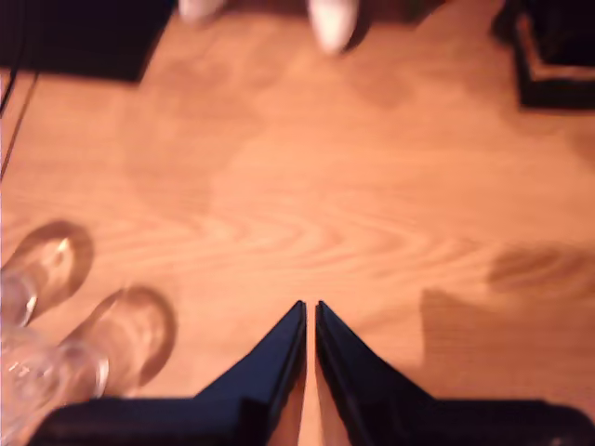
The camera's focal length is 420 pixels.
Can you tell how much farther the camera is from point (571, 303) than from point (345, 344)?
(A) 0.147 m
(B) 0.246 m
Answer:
(A)
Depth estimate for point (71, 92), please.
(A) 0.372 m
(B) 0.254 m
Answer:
(A)
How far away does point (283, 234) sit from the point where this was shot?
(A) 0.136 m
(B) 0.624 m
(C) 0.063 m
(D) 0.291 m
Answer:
(D)
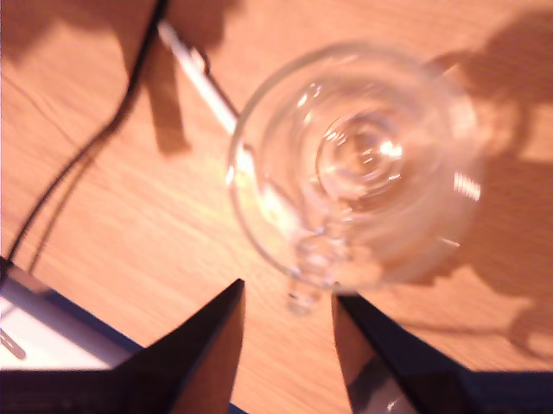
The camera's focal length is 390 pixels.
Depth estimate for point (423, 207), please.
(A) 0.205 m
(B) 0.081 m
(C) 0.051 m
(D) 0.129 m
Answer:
(A)
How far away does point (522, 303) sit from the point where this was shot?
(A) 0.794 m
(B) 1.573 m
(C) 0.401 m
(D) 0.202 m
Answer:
(D)
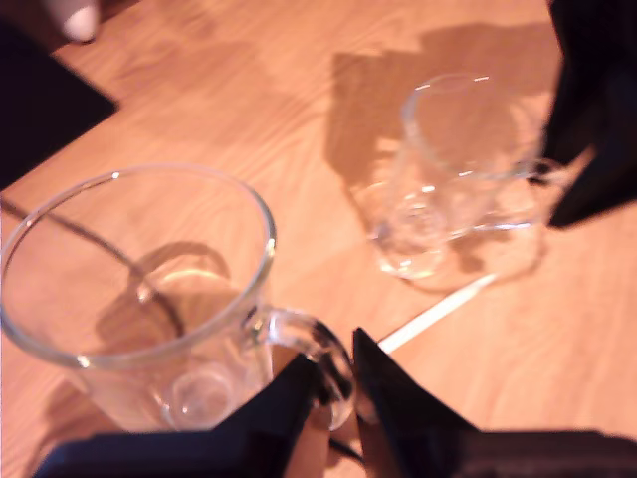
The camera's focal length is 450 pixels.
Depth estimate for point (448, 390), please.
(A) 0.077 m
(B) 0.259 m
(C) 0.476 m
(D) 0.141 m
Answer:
(B)
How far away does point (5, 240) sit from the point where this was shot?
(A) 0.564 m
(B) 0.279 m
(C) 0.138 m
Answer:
(B)
